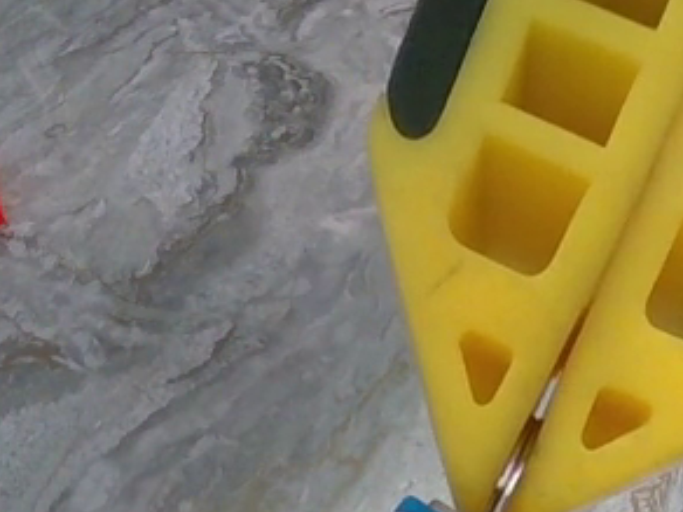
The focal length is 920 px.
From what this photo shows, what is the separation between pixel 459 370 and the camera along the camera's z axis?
8.2 cm

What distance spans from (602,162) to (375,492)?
273mm

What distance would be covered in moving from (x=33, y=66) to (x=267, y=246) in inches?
9.99

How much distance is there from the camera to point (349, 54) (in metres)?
0.577

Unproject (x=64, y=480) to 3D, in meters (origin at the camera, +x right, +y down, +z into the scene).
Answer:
(-0.106, 0.087, 0.357)

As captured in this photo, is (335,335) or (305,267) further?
(305,267)

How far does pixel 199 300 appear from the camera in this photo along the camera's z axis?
425 millimetres

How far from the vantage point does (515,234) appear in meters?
0.091

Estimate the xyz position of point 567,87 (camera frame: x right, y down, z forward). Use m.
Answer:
(0.021, -0.016, 0.085)

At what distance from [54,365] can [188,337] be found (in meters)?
0.058

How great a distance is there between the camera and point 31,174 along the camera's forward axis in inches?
20.32

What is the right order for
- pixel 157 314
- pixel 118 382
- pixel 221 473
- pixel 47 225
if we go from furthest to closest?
pixel 47 225 > pixel 157 314 > pixel 118 382 > pixel 221 473

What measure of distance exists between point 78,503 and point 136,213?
17.4 cm

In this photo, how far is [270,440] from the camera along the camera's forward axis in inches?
14.15

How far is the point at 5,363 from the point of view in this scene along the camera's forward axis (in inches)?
16.11

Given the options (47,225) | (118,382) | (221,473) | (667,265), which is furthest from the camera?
(47,225)

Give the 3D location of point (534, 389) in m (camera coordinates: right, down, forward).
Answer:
(0.017, 0.012, 0.080)

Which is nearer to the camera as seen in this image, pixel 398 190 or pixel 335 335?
pixel 398 190

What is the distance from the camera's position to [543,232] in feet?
0.290

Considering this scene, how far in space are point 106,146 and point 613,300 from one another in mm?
479

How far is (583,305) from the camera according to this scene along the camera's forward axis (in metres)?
0.079

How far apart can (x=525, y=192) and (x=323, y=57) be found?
1.661 ft

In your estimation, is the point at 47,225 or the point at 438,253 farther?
the point at 47,225
